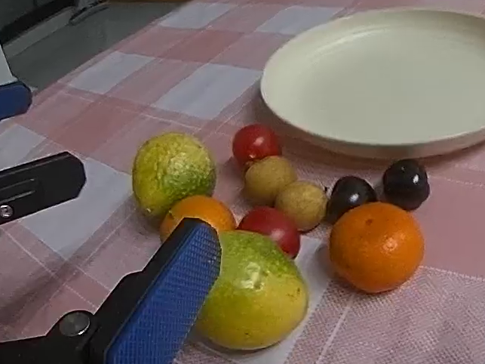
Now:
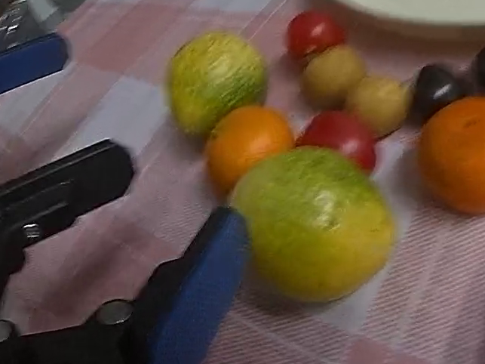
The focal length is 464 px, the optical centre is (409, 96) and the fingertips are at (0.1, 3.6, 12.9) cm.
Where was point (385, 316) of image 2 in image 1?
out of view
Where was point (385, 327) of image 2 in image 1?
out of view
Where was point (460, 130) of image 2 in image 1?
[362, 226]
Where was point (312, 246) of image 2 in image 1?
[241, 302]
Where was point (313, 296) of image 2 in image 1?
[239, 344]
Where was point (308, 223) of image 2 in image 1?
[239, 285]
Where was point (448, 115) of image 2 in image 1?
[354, 215]
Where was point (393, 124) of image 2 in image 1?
[313, 222]
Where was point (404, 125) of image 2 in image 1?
[322, 223]
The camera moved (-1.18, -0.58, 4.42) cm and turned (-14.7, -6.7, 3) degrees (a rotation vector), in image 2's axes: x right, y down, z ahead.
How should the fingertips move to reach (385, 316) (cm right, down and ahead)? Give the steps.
In image 1: out of view, so can't triangulate
Depth: about 13.5 cm
Right of the camera: about -0.7 cm
Down from the camera: about 7.0 cm
From the fingertips = (right, down, depth) - fingertips = (-0.7, 7.0, 13.5) - (0.1, 3.6, 12.9) = (-0.8, 3.4, 0.6) cm
Would closing now pinch that exact spot? no
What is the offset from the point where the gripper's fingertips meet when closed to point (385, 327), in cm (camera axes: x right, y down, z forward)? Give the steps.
In image 1: out of view, so can't triangulate
Depth: about 13.2 cm
Right of the camera: about -0.7 cm
Down from the camera: about 7.2 cm
From the fingertips = (right, down, depth) - fingertips = (-0.7, 7.2, 13.2) - (0.1, 3.6, 12.9) = (-0.8, 3.6, 0.3) cm
Would closing now pinch that exact spot? no
